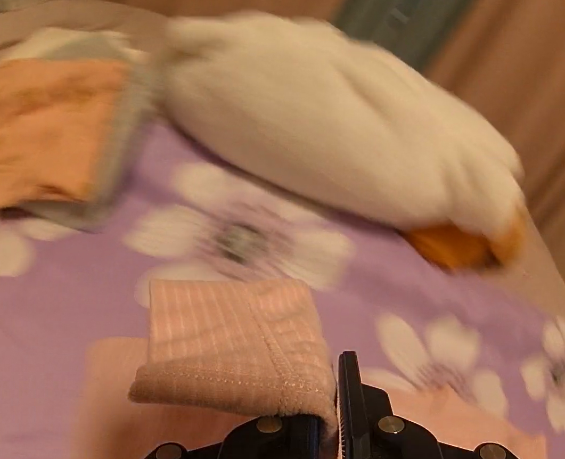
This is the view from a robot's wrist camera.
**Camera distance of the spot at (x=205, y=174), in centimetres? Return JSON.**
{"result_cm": 37.4}

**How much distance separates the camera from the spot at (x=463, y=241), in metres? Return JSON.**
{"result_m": 0.378}

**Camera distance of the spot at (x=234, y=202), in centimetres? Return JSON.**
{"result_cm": 36.7}

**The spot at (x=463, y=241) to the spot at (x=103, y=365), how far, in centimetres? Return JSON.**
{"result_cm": 42.0}

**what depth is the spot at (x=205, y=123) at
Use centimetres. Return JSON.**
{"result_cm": 35.2}

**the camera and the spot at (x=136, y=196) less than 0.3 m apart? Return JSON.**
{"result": false}

